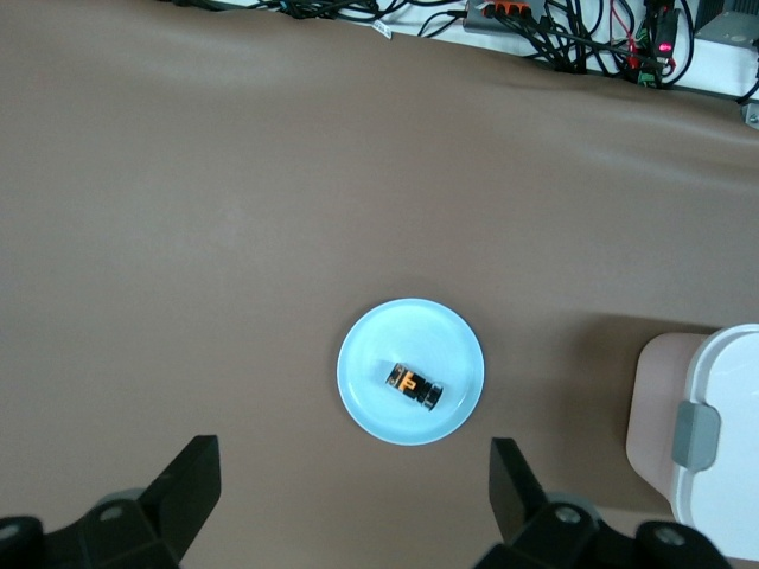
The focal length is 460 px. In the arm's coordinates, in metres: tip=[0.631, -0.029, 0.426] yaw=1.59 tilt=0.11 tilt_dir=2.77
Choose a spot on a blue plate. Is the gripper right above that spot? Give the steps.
Blue plate: pixel (420, 334)
Where the gripper would land: (361, 344)
Gap right in the picture ~ 0.075 m
Gap up in the picture ~ 0.011 m
Picture right, in the arm's axes = (cos(yaw), sin(yaw)) = (cos(1.59), sin(1.59)) = (-0.019, 1.000)
Picture up, in the arm's axes = (-sin(yaw), cos(yaw)) = (-1.000, -0.019)
Move = gap right * picture right + gap up * picture up = 0.075 * (-0.019, 1.000) + 0.011 * (-1.000, -0.019) = (-0.012, 0.075) m
Goal = tip + move = (0.631, -0.029) + (-0.012, 0.075) = (0.619, 0.046) m
Length of the move = sqrt((-0.012)**2 + 0.075**2) = 0.076 m
Lined up (within 0.02 m)? 0.076 >= 0.02, so no
